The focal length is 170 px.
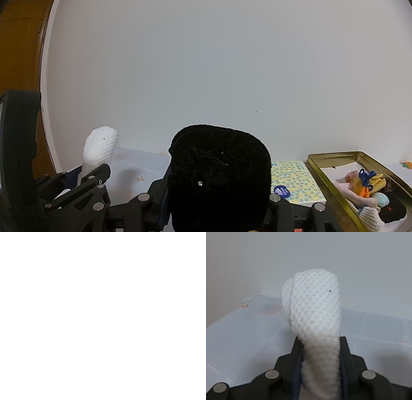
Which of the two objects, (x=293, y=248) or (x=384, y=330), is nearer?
(x=384, y=330)

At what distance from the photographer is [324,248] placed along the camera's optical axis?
32.9cm

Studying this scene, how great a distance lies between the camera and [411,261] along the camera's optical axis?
0.270m

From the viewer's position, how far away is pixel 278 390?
0.078 metres

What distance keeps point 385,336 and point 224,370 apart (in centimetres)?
26.3

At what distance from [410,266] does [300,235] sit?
23.0 cm

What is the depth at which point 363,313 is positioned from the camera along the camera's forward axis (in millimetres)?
360

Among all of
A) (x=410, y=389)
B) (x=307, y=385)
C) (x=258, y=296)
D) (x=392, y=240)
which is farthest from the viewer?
(x=258, y=296)

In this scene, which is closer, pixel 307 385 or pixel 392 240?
pixel 307 385

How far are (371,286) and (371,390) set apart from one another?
28.7cm

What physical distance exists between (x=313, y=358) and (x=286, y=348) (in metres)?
0.164

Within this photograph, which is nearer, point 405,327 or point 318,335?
point 318,335

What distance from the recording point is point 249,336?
28.4 cm

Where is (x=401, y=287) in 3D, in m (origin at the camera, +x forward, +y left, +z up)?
(0.301, -0.179, 0.053)

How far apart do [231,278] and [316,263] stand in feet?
0.904

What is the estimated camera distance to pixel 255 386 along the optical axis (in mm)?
75

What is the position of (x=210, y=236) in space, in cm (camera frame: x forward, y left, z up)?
(43.5, 30.9, 23.1)

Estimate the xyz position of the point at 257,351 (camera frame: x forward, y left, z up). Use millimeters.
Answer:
(254, 78, -54)

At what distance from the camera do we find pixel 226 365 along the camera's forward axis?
222 millimetres

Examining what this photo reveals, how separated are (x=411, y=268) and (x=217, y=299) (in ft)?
1.903

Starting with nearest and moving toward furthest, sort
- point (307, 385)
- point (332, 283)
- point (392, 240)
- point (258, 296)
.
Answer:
point (307, 385), point (332, 283), point (392, 240), point (258, 296)

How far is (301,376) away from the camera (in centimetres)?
10.2

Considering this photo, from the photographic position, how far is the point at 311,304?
118mm
